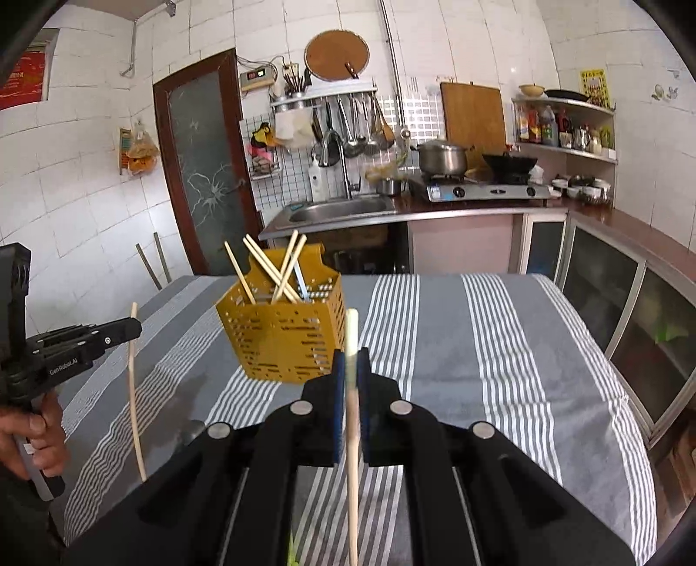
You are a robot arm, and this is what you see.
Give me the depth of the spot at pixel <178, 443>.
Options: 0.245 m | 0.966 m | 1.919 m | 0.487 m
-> 0.245 m
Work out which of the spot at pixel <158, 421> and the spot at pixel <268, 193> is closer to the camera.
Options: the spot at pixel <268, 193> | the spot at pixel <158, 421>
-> the spot at pixel <158, 421>
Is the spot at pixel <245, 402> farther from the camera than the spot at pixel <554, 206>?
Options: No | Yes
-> No
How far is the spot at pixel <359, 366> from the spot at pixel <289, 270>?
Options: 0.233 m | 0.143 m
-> 0.233 m
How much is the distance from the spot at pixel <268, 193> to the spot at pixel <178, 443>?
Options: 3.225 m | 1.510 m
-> 1.510 m
